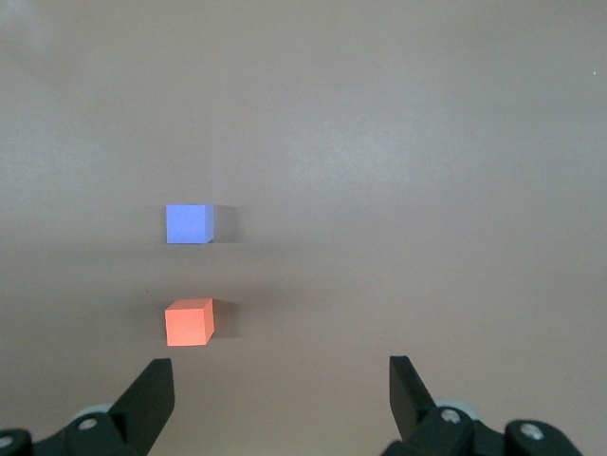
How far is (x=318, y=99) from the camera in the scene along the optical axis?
1.987 feet

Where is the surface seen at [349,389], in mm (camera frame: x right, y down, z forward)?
(79, 289, 663)

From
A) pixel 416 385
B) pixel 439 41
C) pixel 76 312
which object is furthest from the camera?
pixel 76 312

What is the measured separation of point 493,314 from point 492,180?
0.239m

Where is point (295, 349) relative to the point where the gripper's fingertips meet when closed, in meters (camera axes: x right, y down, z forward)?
(-0.008, 0.153, 0.490)

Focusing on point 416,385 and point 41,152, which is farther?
point 41,152

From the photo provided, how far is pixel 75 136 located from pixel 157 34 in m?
0.216

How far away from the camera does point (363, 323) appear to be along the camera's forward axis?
65.0 centimetres

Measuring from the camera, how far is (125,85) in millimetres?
598

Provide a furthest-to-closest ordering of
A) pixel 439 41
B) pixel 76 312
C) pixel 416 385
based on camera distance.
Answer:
pixel 76 312 > pixel 439 41 > pixel 416 385

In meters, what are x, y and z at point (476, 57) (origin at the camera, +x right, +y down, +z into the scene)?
(0.282, -0.284, 0.602)

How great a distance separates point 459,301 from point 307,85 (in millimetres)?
456

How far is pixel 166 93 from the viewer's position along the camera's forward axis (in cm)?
60.1

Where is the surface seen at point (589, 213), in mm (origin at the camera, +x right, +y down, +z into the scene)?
(494, -28, 632)

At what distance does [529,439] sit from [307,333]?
57.7 centimetres

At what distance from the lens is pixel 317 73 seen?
0.601 metres

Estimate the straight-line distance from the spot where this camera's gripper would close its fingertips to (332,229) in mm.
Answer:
474

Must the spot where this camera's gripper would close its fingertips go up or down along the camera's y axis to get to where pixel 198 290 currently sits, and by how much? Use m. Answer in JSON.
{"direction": "down", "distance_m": 0.046}

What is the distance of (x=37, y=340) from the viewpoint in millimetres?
642

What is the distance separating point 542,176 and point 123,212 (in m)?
0.720

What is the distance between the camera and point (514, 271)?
0.643m

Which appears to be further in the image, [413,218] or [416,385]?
[413,218]

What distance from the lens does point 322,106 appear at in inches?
23.90

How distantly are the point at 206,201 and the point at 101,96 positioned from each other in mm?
243

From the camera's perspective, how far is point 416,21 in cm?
59.4

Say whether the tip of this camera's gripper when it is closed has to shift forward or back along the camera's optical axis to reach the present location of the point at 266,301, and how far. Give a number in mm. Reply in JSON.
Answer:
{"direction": "forward", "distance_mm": 479}

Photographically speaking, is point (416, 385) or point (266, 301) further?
point (266, 301)
